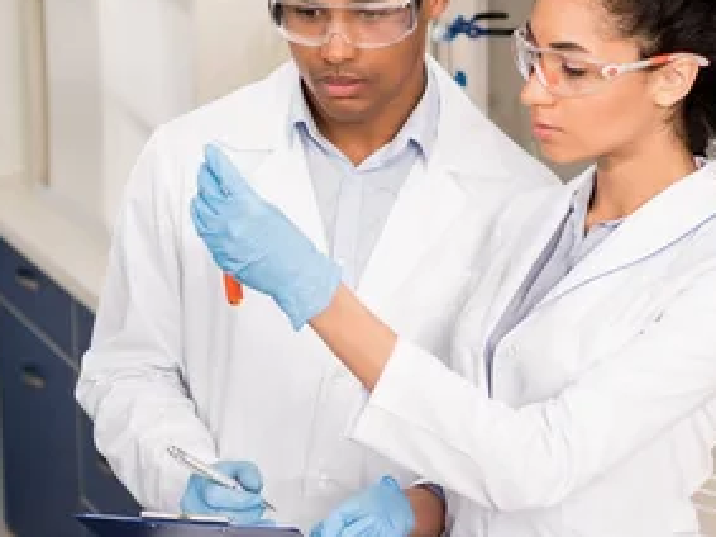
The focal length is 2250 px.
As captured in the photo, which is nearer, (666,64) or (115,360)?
(666,64)

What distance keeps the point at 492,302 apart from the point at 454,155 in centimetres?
27

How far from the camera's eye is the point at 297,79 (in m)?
2.32

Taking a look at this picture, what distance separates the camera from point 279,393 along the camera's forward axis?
7.57ft

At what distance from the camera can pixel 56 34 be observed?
14.0ft

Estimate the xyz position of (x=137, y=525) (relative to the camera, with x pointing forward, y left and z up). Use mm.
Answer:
(2009, 196, -229)

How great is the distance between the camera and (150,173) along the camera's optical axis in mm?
2325

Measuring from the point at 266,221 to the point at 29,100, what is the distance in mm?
2602

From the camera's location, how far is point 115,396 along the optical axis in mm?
2320

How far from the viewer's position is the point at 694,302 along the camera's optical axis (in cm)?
184

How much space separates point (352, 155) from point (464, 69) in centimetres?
114

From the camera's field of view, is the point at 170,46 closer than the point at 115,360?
No

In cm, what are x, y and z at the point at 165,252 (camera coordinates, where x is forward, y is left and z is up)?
(233, 20, 2)

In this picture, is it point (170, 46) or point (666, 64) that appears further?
point (170, 46)

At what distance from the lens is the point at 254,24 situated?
342cm

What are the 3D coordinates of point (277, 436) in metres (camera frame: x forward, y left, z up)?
(2.31, 0.08, -0.17)

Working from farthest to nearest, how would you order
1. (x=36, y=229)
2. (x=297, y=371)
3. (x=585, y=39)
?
(x=36, y=229) → (x=297, y=371) → (x=585, y=39)

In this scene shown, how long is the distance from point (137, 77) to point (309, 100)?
1.47 meters

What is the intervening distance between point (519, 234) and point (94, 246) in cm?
193

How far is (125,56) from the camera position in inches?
149

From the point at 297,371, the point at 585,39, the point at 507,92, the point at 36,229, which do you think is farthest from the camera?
the point at 36,229

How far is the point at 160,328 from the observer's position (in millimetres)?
2357

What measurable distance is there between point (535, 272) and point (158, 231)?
475mm
